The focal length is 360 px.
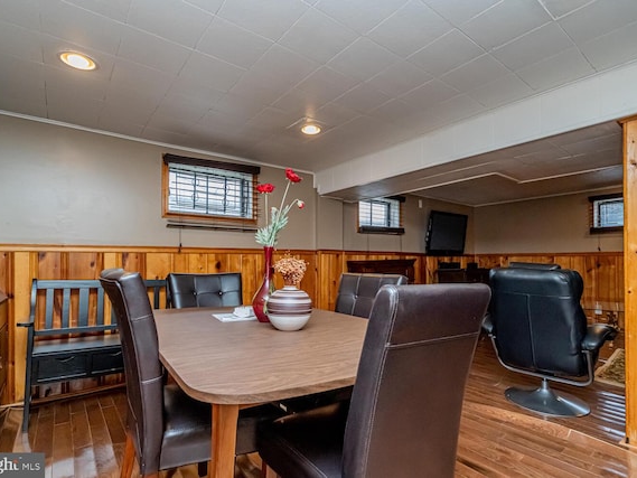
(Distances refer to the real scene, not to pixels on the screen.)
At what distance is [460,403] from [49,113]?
11.3 ft

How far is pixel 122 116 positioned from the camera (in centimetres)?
290

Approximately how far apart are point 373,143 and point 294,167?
119cm

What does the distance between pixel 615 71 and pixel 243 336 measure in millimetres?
2553

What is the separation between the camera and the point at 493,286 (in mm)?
2767

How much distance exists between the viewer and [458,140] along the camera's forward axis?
9.60 feet

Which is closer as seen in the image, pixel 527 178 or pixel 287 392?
pixel 287 392

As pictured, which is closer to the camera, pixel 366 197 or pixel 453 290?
pixel 453 290

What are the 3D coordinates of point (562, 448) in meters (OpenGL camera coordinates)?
(1.41, -1.21, -2.06)

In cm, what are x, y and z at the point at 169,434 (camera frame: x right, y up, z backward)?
(-50, -65, -122)

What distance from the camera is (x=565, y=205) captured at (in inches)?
240

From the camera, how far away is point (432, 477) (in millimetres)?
996

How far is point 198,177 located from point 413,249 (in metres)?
3.64

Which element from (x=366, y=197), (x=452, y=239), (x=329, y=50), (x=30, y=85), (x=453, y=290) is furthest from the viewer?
(x=452, y=239)

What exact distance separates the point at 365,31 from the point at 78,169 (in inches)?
106

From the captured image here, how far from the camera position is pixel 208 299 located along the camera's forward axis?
2.81m

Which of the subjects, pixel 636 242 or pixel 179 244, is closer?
pixel 636 242

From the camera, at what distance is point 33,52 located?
79.1 inches

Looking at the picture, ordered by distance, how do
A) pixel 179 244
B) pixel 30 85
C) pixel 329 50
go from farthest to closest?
pixel 179 244, pixel 30 85, pixel 329 50

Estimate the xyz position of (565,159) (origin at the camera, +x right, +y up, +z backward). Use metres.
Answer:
(2.10, 0.67, -3.03)

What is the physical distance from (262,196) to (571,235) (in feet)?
17.2

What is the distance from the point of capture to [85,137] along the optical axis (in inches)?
125

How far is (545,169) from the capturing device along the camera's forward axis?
3.36 meters
